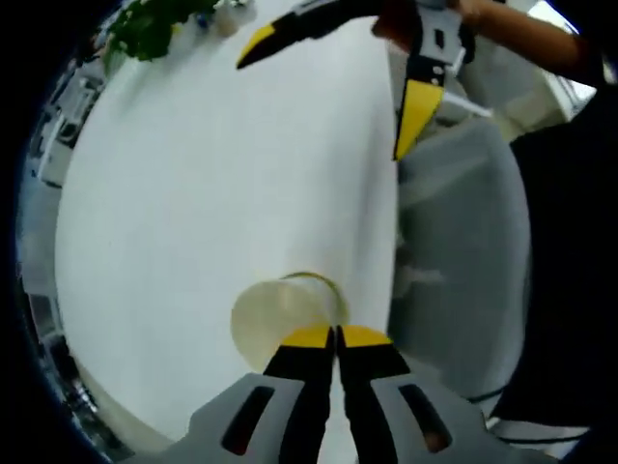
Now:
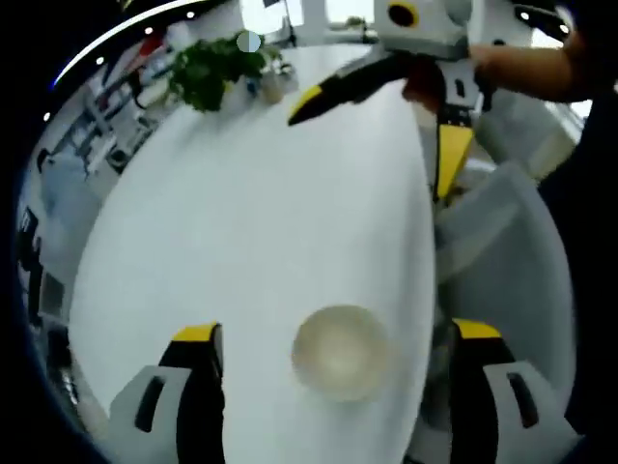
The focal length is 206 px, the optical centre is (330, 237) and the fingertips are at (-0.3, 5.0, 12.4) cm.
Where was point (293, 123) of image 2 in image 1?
[241, 66]
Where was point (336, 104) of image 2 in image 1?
[292, 42]
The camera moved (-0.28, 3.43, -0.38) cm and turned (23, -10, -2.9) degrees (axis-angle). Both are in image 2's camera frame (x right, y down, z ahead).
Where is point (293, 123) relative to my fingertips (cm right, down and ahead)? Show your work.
Match in image 1: (241, 66)
Lens distortion: too large to triangulate
Estimated depth: about 17.8 cm
Right of the camera: about -3.7 cm
Down from the camera: about -11.3 cm
From the fingertips = (right, down, depth) - fingertips = (-3.7, -11.3, 17.8) - (-0.3, 5.0, 12.4) = (-3.4, -16.3, 5.4) cm
Would the fingertips close on that exact spot? no
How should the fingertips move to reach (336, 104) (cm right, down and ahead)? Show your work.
Match in image 1: (292, 42)
Lens distortion: too large to triangulate
Estimated depth: about 16.9 cm
Right of the camera: about 0.6 cm
Down from the camera: about -12.8 cm
From the fingertips = (right, down, depth) - fingertips = (0.6, -12.8, 16.9) - (-0.3, 5.0, 12.4) = (0.9, -17.8, 4.5) cm
Would the fingertips close on that exact spot? no
